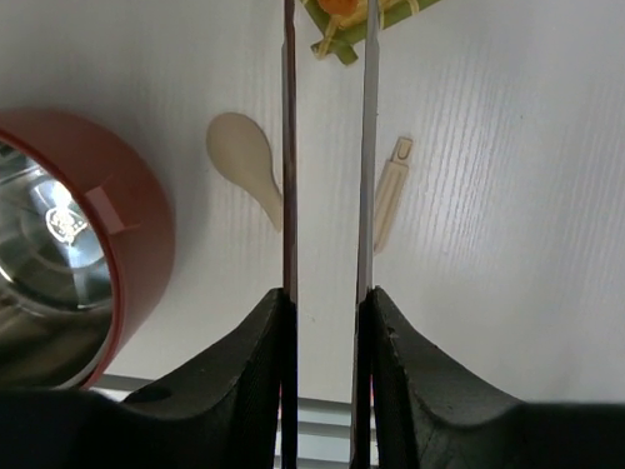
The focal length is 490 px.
Estimate the true distance between the surface at [169, 358] and the surface at [325, 399]. Measure in centimetres. Leave out the unit.
Answer: 11
Which of the two, the surface at [169, 358] or the surface at [419, 350], is further from the camera?
Answer: surface at [169, 358]
From where the camera stands, is the surface at [266, 327] or the surface at [331, 468] closer?
Answer: surface at [266, 327]
